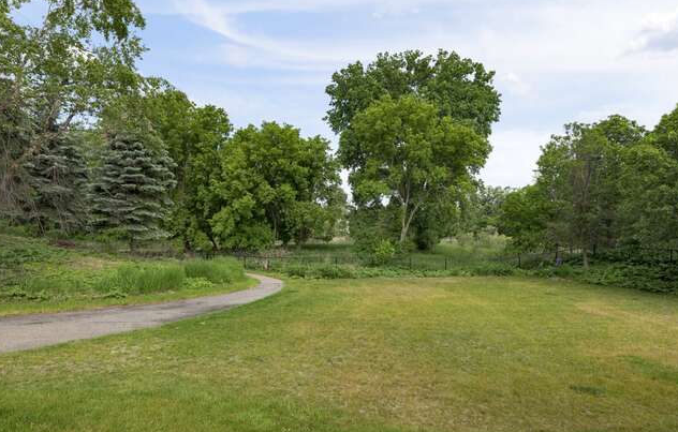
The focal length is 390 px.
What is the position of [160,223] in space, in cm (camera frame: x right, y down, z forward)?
(-1518, 64, 3319)

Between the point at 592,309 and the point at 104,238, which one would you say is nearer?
the point at 592,309

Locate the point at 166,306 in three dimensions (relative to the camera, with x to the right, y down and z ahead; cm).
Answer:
(-488, 256, 1105)

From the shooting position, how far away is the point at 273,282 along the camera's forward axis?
18.5 m

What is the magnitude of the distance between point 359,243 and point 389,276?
4.58m

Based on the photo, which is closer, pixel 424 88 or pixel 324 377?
pixel 324 377

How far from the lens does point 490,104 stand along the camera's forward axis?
33.3 metres

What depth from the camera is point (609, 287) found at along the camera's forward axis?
18879 millimetres

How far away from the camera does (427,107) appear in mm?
26472

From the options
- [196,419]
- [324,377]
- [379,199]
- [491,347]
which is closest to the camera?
[196,419]

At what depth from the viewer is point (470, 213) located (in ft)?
104

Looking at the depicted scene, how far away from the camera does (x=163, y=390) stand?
475 centimetres

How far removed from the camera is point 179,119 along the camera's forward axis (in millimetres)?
33781

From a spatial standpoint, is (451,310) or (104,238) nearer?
(451,310)

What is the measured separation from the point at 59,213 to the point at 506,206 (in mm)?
29075

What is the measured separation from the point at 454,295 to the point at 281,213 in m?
19.7

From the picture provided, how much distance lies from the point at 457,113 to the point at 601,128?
1016cm

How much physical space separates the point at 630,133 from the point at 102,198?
33.7 metres

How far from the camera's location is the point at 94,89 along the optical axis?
1206 centimetres

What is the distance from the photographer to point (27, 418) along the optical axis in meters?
3.72

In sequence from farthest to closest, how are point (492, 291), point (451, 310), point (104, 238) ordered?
point (104, 238) > point (492, 291) > point (451, 310)

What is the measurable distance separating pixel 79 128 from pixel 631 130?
98.9 ft

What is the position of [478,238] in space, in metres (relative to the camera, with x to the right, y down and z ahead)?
(17.23, 2.77, 47.98)
